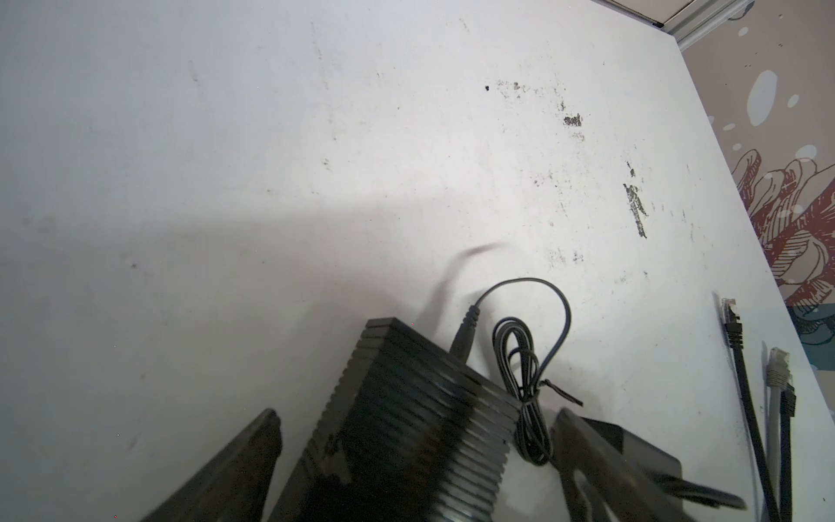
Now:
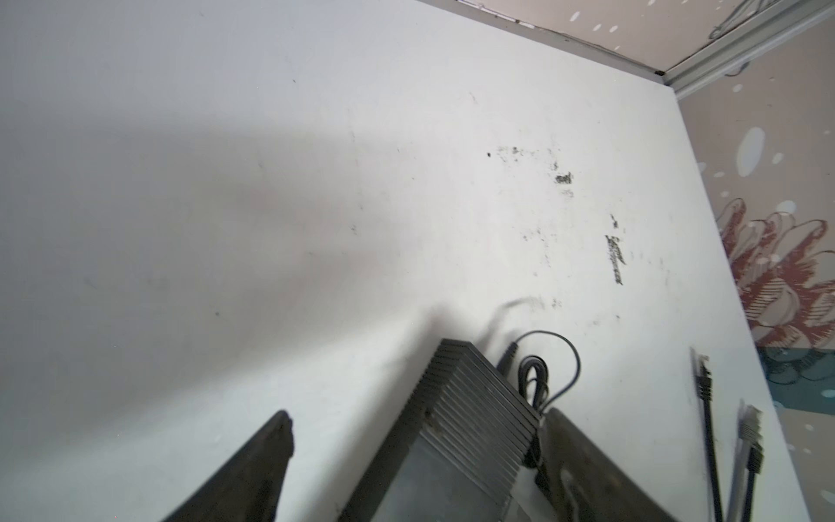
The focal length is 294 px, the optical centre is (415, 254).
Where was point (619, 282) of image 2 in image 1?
[642, 235]
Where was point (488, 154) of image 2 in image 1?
[486, 88]
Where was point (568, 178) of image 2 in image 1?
[577, 120]
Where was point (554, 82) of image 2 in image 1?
[553, 18]
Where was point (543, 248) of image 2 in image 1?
[558, 195]
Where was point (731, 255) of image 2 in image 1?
[749, 210]
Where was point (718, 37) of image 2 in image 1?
out of view
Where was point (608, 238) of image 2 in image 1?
[626, 187]
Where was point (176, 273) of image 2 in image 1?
[68, 210]
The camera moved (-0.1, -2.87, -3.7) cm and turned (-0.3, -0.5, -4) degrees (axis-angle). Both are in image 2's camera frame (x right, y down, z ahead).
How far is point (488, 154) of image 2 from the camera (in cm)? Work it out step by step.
Same point in image 1: (486, 88)
Lens distortion: small, but non-square pixels can throw off triangulation
Depth by eye ≈ 23.7 cm
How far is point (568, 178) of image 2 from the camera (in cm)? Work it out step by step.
Same point in image 1: (577, 120)
Lens distortion: small, but non-square pixels can throw off triangulation
Depth by eye ≈ 28.2 cm
